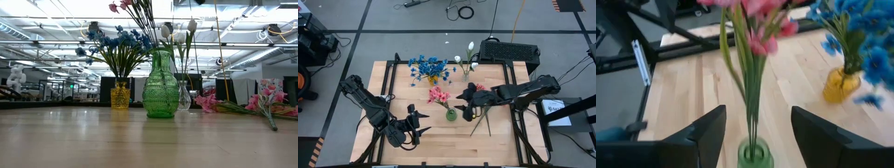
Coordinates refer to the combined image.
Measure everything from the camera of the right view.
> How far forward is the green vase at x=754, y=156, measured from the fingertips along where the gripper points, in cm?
8.3 centimeters
